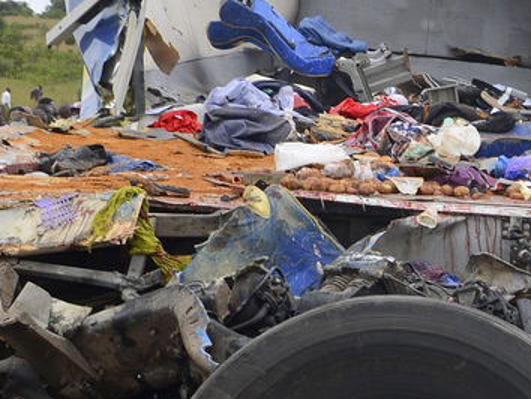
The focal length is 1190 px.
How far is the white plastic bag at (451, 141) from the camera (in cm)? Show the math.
Endpoints: (427, 140), (481, 140)
Actual size ~ 30.9 cm
Size in the image = 481 - 427 = 54 px
Distance = focal length * actual size / size in the image = 1190 * 30.9 / 54 = 680.9 cm
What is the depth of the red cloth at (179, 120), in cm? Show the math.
Endpoints: (149, 125), (202, 128)
Actual size ~ 35.8 cm
Size in the image = sqrt((202 - 149)**2 + (128 - 125)**2) = 53 px
Distance = focal length * actual size / size in the image = 1190 * 35.8 / 53 = 803.8 cm
